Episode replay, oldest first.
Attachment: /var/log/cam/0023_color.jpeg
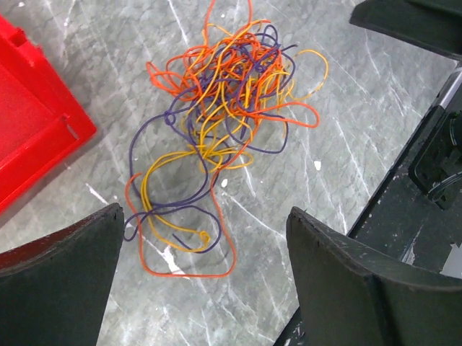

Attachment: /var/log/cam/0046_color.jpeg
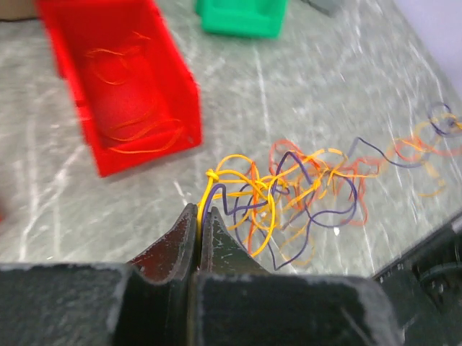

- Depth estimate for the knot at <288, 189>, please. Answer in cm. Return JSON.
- {"result_cm": 41.5}
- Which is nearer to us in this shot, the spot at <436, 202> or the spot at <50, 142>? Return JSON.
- {"result": "spot at <50, 142>"}
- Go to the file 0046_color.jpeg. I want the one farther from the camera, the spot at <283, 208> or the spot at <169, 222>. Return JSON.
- {"result": "spot at <283, 208>"}
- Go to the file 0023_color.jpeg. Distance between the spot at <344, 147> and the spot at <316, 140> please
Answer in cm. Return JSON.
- {"result_cm": 3.5}
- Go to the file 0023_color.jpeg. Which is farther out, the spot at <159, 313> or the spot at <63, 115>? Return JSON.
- {"result": "spot at <159, 313>"}
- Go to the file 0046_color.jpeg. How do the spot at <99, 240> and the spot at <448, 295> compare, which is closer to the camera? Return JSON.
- {"result": "spot at <99, 240>"}
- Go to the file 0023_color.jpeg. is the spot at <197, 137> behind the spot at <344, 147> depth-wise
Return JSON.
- {"result": false}
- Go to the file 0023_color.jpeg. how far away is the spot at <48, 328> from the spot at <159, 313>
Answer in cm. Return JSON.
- {"result_cm": 18.7}
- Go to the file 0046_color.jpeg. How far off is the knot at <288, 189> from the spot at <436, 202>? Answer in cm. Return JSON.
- {"result_cm": 26.7}
